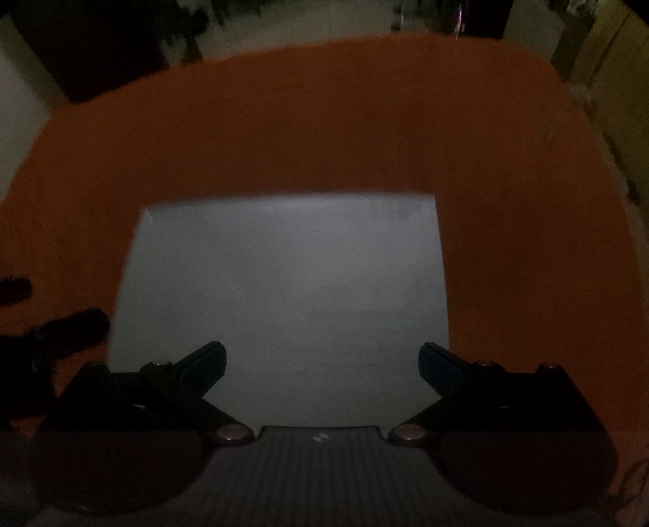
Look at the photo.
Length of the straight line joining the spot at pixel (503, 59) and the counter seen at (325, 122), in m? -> 0.573m
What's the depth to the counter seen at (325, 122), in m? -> 0.545m
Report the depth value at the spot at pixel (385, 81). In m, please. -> 0.571m
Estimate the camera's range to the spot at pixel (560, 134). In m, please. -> 0.476m
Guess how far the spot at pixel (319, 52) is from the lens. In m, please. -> 0.644m
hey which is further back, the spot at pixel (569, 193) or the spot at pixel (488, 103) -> The spot at pixel (488, 103)
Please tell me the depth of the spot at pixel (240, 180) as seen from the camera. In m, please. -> 0.518m
